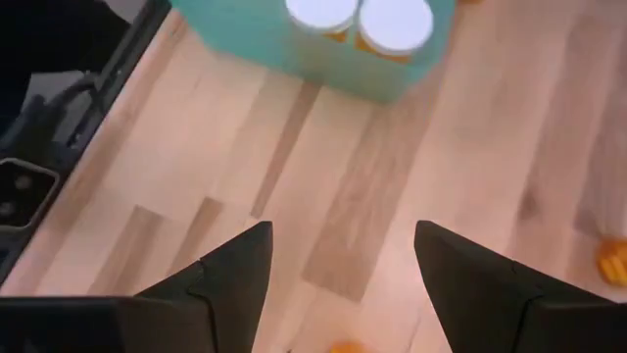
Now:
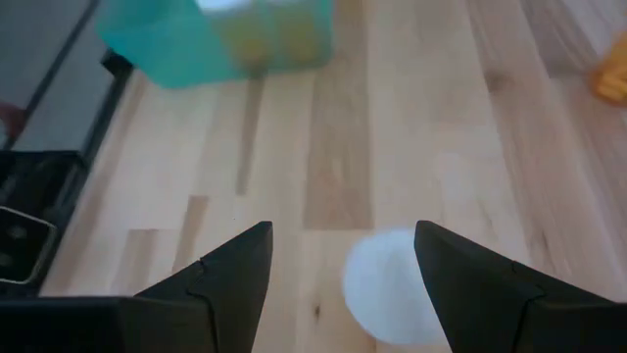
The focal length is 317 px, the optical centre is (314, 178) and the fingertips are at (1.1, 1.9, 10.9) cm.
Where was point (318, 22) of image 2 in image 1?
[402, 80]
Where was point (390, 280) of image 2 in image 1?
out of view
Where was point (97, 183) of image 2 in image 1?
[109, 134]
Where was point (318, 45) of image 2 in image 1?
[390, 91]
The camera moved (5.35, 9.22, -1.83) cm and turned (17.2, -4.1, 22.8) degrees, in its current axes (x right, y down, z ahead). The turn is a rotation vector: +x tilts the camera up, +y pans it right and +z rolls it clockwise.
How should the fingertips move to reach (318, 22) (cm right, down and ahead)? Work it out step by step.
In image 1: (402, 80)
Lens distortion: small
Without the rotation = (402, 80) rotated by (-17.2, 4.1, -22.8) degrees = (395, 146)
Parallax in y = 146 - 22 = 124 px
Pixels from centre = 146 - 178 = -32 px
Depth = (focal length · move down - pixels from centre · move ahead) / parallax = (317 · 9.22 - (-32) · (-1.83)) / 124 = (2922.74 - 58.56) / 124 = 2864.18 / 124 = 23.1 cm
Right of the camera = (x - centre x) · depth / focal length = (318 - 314) · 23.1 / 317 = 0.3 cm
Down from the camera = (y - centre y) · depth / focal length = (22 - 178) · 23.1 / 317 = -11.4 cm
From the fingertips = (right, down, depth) - fingertips = (0.3, -11.4, 23.1) - (1.1, 1.9, 10.9) = (-0.8, -13.3, 12.2) cm
Between the fingers? no
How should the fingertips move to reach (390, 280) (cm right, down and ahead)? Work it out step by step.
In image 1: out of view, so can't triangulate
Depth by eye ≈ 12.1 cm
Right of the camera = (x - centre x) · depth / focal length = (390 - 314) · 12.1 / 317 = 2.9 cm
Down from the camera = (y - centre y) · depth / focal length = (280 - 178) · 12.1 / 317 = 3.9 cm
From the fingertips = (right, down, depth) - fingertips = (2.9, 3.9, 12.1) - (1.1, 1.9, 10.9) = (1.8, 2.0, 1.2) cm
Between the fingers? no
